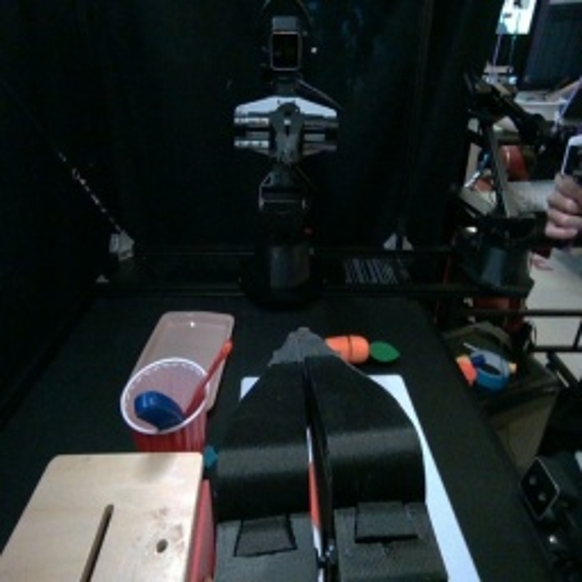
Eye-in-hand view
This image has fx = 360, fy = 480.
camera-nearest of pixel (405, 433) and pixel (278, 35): pixel (405, 433)
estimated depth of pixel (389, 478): 7.1 cm
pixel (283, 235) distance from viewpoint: 60.7 cm
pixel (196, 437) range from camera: 35.6 cm
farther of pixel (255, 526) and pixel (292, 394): pixel (292, 394)
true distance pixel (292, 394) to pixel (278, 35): 50.5 cm
